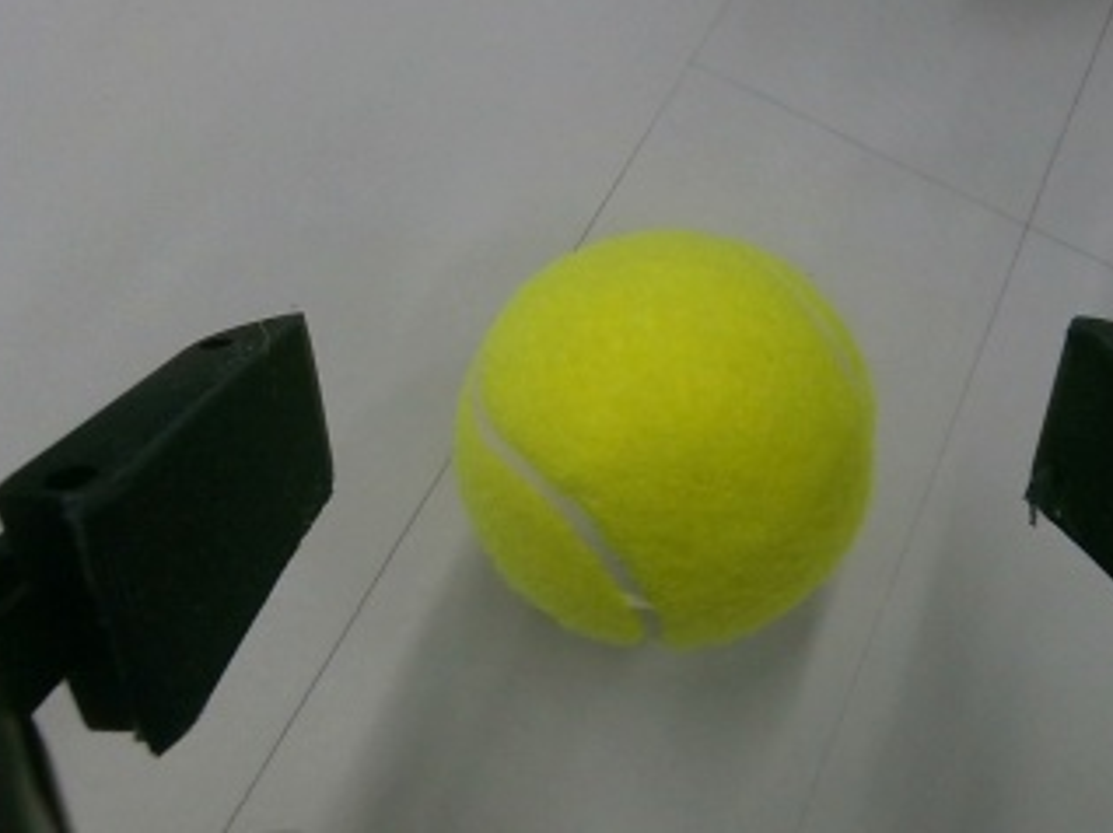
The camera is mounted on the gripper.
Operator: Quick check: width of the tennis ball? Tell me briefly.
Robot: roughly 5.9 centimeters
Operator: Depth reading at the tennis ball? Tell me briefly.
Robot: 9.4 centimeters from the camera.
